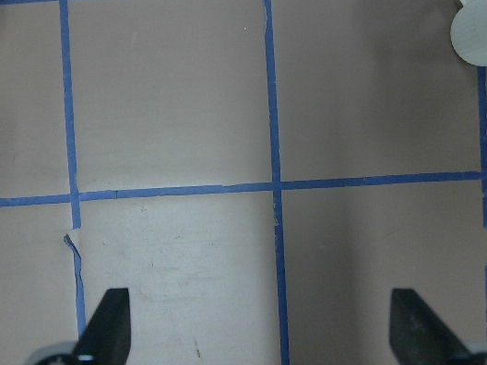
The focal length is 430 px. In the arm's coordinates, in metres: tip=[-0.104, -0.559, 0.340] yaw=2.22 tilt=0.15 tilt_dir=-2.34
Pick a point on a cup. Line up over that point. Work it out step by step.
Cup: pixel (484, 24)
Going straight down, the gripper lands at: (244, 205)
Error right in the image ≈ 0.238 m
Error up in the image ≈ 0.182 m
Image right, in the arm's axes = (cos(yaw), sin(yaw)) = (cos(2.22), sin(2.22)) = (-0.605, 0.797)
Image up, in the arm's axes = (-sin(yaw), cos(yaw)) = (-0.797, -0.605)
Move = error right × image right + error up × image up = 0.238 × (-0.605, 0.797) + 0.182 × (-0.797, -0.605) = (-0.289, 0.080) m
New position = tip + move = (-0.104, -0.559) + (-0.289, 0.080) = (-0.393, -0.479) m
Distance to move = √((-0.289)² + 0.080²) = 0.300 m
Already lined up (within 0.02 m)? 0.300 ≥ 0.02, so no
